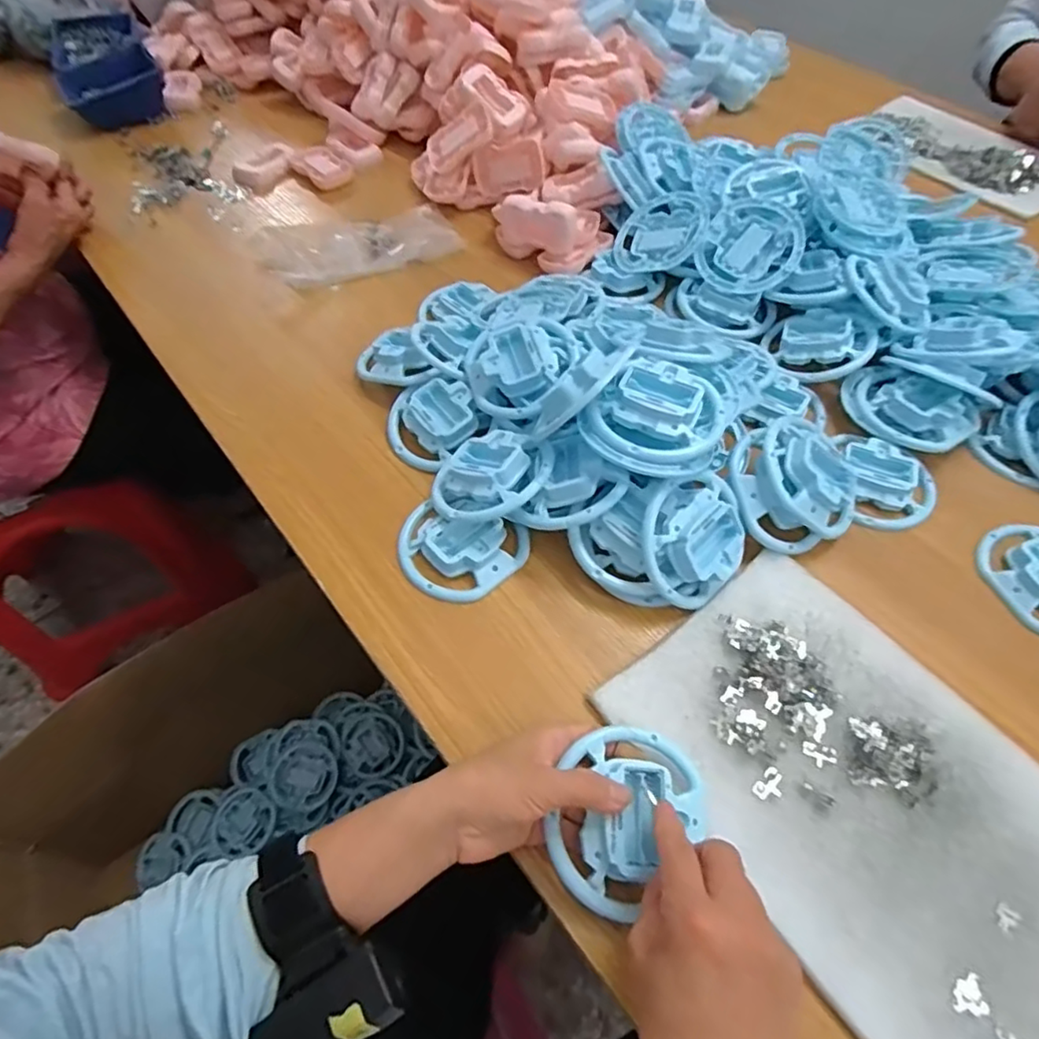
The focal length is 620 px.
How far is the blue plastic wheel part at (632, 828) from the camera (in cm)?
36.8
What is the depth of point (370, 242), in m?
0.719
